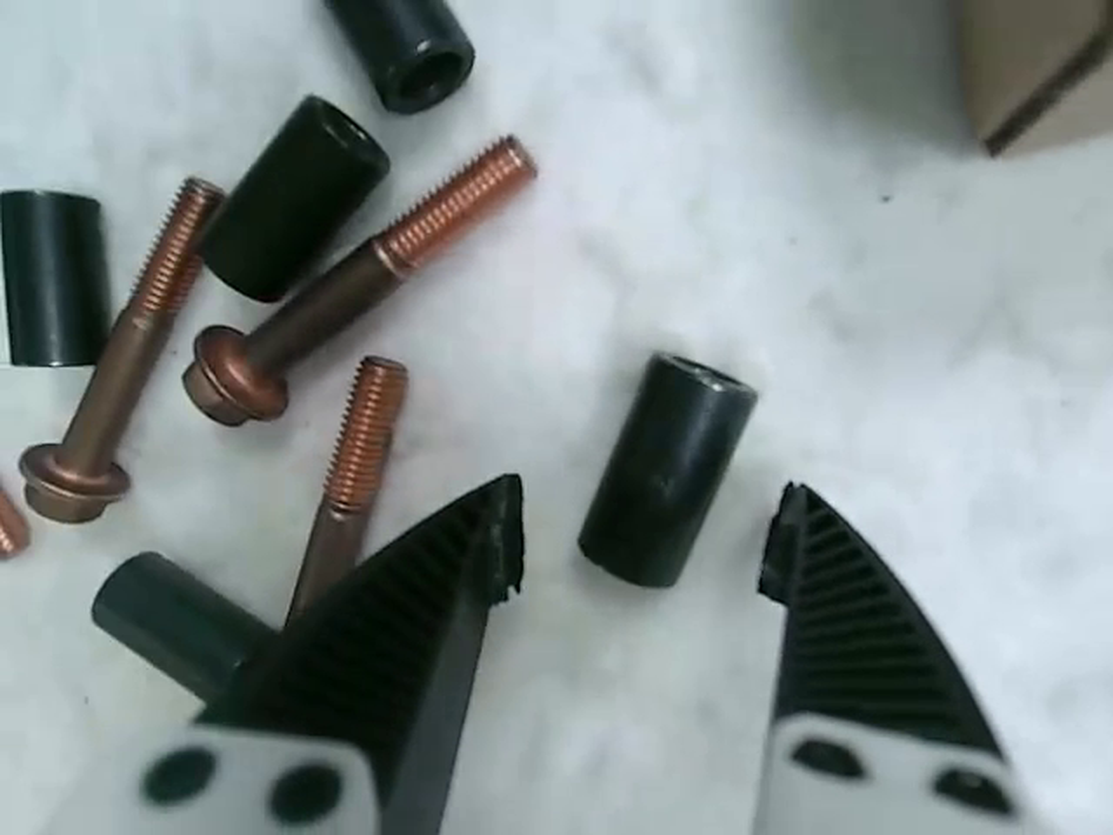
The span of the sleeve along its longest direction is 1.4 in.
